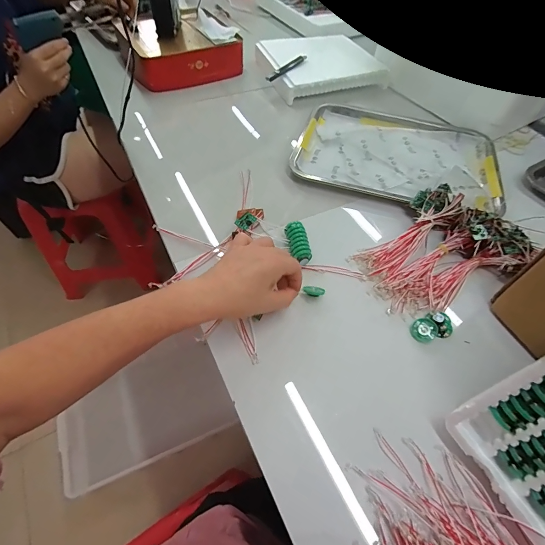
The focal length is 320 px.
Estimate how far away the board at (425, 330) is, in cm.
38.9
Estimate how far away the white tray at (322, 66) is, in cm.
75.0
